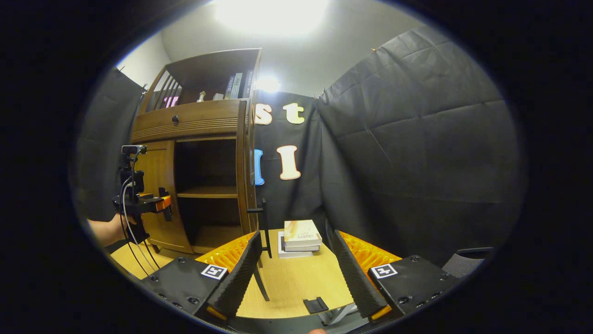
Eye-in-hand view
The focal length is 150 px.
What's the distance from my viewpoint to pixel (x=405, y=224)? 19.0 inches
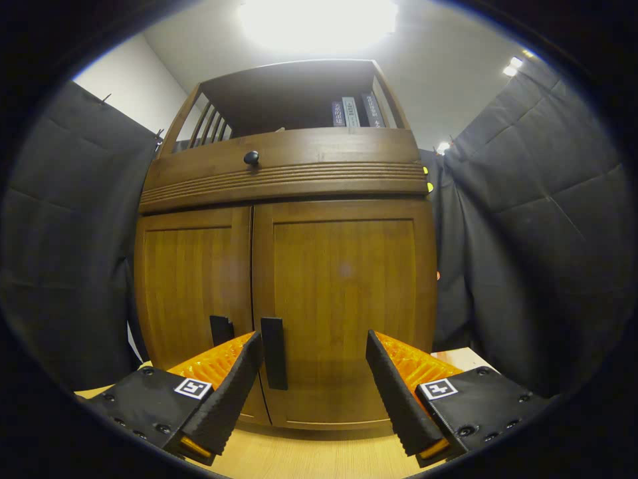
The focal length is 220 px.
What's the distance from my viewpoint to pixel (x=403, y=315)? 10.6 inches
